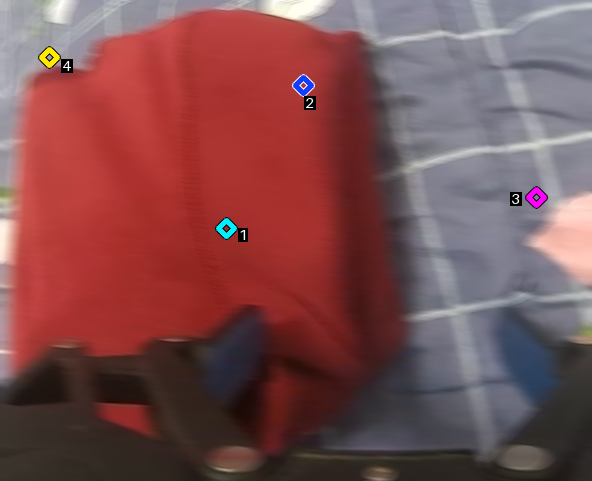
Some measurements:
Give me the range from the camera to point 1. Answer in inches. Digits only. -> 8.2
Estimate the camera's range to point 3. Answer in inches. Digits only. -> 6.9
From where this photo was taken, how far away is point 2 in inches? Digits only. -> 7.7
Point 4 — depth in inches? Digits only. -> 15.0
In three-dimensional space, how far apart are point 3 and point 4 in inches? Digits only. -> 16.0
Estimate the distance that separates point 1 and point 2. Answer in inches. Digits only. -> 2.7
